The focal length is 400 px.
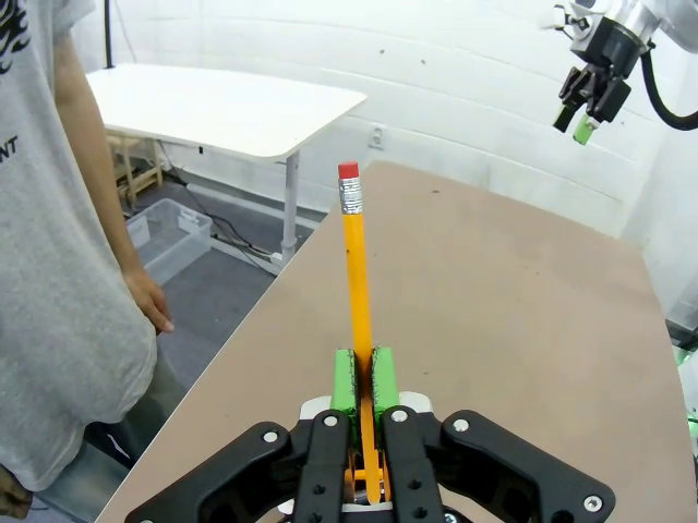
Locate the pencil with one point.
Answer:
(354, 283)

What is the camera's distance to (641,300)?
1.723 ft

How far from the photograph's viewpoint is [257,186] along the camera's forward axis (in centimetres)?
218.6

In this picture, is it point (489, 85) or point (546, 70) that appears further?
point (489, 85)

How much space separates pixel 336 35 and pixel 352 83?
0.232 meters

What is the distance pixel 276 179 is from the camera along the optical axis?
6.904 ft

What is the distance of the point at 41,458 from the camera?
31.5 centimetres

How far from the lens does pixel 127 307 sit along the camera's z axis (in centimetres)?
42.6

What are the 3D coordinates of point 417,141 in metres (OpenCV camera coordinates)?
(0.309, -0.563, 1.697)

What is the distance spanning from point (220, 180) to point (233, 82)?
3.934ft

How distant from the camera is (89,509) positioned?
0.417 meters

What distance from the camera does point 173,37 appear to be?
1743 mm

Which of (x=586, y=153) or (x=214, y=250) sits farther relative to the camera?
(x=214, y=250)

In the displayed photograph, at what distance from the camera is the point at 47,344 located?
1.002 feet

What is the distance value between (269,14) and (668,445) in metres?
1.973

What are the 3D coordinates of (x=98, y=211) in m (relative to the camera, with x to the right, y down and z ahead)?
(-0.322, -0.070, 0.437)

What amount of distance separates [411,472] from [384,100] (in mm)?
1741

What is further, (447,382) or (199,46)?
(199,46)
